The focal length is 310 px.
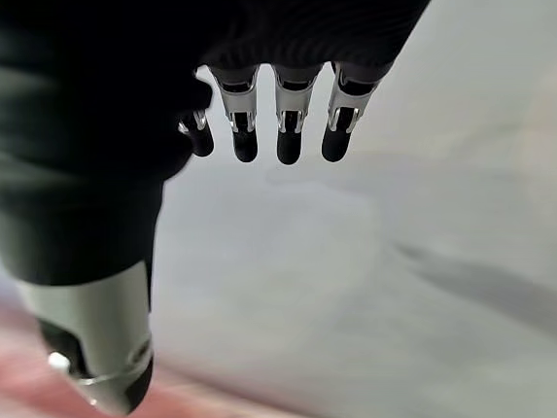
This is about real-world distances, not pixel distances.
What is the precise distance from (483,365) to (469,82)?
0.262m

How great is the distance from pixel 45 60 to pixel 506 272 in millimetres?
332

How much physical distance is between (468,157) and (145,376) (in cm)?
25.4

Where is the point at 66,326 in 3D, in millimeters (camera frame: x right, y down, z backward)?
(-40, 22, -56)

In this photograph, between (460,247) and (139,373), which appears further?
(460,247)

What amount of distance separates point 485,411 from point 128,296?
407 millimetres

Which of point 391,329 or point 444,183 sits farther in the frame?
point 391,329

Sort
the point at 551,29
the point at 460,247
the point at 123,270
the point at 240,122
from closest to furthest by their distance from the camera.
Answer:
1. the point at 123,270
2. the point at 240,122
3. the point at 551,29
4. the point at 460,247

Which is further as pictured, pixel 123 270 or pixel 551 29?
pixel 551 29

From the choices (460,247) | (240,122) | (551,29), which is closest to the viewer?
(240,122)

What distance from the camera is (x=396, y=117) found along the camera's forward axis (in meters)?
0.230

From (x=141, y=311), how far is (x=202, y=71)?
191 millimetres

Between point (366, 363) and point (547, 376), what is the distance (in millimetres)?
186

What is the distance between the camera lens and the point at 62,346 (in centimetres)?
5.9

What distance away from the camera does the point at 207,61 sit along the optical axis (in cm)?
6.4

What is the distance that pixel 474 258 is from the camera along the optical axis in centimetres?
26.6

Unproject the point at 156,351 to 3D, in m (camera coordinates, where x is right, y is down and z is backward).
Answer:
(-0.118, 0.137, -0.288)

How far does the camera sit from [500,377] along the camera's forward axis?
306 mm

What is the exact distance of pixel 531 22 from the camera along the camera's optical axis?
21.1 cm

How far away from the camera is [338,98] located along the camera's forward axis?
0.462ft

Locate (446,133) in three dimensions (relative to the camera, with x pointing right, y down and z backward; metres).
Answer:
(0.123, -0.055, -0.234)

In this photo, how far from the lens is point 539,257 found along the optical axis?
0.267 meters

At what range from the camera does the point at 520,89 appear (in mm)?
225
